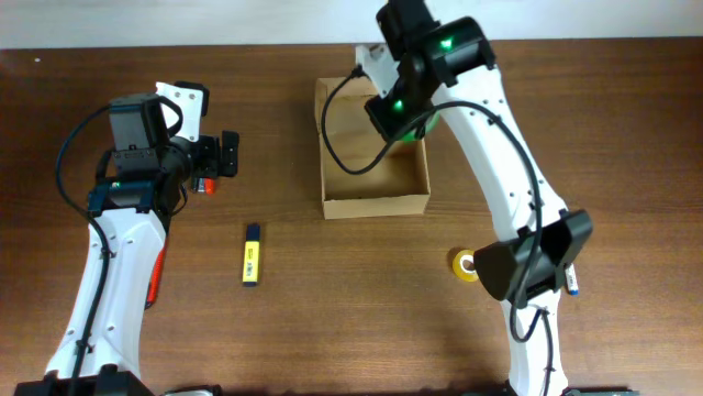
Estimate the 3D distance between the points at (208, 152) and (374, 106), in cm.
24.0
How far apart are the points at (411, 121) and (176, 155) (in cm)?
31.6
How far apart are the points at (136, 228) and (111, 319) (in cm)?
10.1
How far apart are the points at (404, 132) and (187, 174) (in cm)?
30.0
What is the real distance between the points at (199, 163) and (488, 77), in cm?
40.8
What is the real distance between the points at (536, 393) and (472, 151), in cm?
34.7
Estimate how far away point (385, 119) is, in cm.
69.4
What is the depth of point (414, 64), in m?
0.535
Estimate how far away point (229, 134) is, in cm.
71.7
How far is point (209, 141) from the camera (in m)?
0.695
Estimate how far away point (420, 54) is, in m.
0.536
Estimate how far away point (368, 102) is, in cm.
69.3
